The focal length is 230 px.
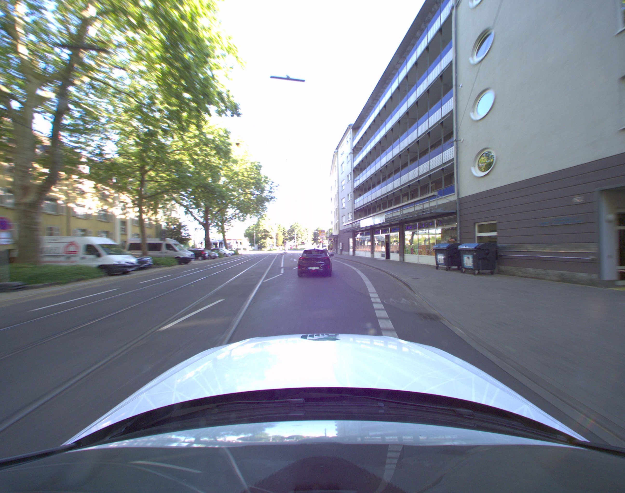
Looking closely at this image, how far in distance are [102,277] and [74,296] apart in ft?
19.5

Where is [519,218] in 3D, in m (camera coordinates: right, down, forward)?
(8.28, -1.06, 9.56)

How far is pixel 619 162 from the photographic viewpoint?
6.67 metres

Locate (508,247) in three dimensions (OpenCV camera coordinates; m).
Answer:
(8.32, 0.10, 10.15)

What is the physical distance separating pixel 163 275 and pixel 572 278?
1908 centimetres

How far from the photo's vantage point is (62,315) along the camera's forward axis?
5.58m

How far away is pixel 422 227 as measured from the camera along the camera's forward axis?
19.4m

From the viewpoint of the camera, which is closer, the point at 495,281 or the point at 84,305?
the point at 84,305

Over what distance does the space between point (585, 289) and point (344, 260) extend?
19.6 m

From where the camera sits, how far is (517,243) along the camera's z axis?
31.7ft

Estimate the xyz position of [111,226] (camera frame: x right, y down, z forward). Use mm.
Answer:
(-28300, -2531, 32281)

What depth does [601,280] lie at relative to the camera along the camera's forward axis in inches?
283

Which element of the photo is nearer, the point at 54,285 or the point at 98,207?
the point at 54,285

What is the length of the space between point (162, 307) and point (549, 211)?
13.0m

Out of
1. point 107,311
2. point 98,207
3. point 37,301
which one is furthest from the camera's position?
point 98,207

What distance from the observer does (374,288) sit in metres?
8.55

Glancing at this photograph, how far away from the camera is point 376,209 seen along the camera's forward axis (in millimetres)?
24184

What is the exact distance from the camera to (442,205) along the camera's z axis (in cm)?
1405

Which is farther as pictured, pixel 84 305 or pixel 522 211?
pixel 522 211

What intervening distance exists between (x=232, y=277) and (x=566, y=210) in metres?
13.8

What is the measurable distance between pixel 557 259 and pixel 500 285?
238 centimetres

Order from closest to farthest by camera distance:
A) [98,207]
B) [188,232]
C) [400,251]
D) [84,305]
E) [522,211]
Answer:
1. [84,305]
2. [522,211]
3. [400,251]
4. [98,207]
5. [188,232]

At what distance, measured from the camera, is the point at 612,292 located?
20.9 feet
